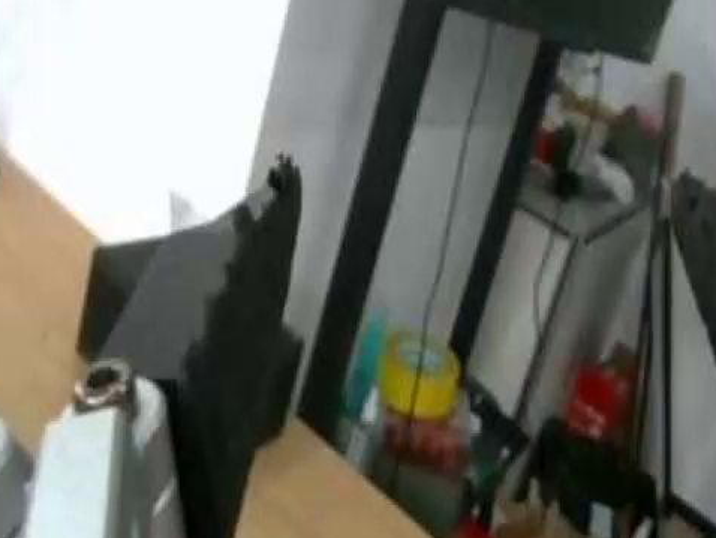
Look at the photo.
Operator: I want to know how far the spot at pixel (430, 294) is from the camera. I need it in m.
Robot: 1.290 meters, roughly.
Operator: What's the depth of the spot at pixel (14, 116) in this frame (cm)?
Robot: That's 109.8 centimeters.
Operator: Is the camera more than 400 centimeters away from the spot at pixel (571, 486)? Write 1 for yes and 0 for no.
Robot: 0
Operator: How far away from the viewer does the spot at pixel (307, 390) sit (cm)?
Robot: 101.9 centimeters from the camera.
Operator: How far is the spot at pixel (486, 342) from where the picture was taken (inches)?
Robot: I'd say 72.6 inches.
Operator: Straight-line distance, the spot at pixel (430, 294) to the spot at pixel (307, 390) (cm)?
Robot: Roughly 34.8 centimeters in a straight line.
